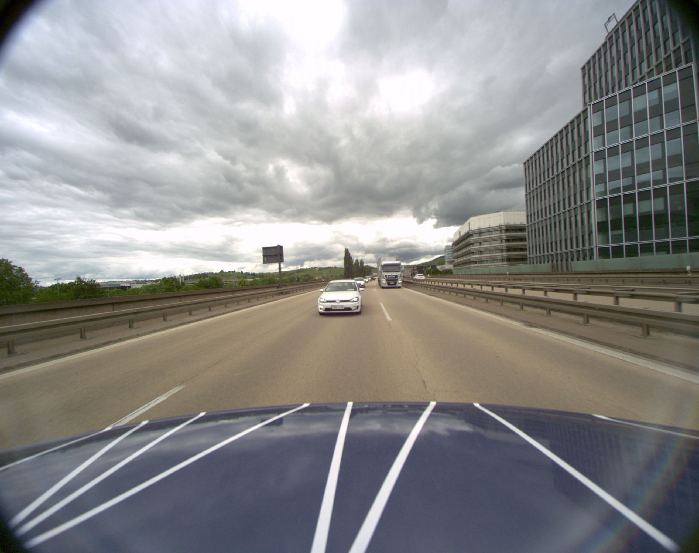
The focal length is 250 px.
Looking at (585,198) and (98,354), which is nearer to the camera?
(98,354)

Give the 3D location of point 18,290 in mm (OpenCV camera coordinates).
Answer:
(-78078, 2563, 57722)

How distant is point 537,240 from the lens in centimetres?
6302

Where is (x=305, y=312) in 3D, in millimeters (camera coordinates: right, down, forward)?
(-2257, 1621, 12210)

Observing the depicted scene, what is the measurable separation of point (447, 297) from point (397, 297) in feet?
12.3

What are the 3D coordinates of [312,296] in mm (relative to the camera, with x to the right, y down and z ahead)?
(-3388, 1522, 21824)

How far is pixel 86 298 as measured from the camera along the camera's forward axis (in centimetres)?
7452

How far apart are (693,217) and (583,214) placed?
12.7 m

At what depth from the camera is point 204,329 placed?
28.2 ft

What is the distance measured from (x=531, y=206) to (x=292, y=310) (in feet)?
247

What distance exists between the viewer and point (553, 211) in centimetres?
5513

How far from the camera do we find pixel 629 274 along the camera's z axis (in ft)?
65.2

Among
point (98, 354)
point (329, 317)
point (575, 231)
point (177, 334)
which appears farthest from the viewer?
point (575, 231)

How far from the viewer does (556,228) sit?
55.1m

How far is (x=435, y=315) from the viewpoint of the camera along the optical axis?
10130 mm

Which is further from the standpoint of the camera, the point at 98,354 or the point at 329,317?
the point at 329,317

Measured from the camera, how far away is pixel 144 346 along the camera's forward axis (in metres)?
6.51

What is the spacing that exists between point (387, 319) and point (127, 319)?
8507mm

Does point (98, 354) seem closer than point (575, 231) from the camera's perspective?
Yes

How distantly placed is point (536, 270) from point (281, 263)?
3088cm

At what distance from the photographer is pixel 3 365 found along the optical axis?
5.06 m

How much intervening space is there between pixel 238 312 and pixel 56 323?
6432 mm

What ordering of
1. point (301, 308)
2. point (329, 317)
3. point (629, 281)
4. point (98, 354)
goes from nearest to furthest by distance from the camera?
point (98, 354) → point (329, 317) → point (301, 308) → point (629, 281)
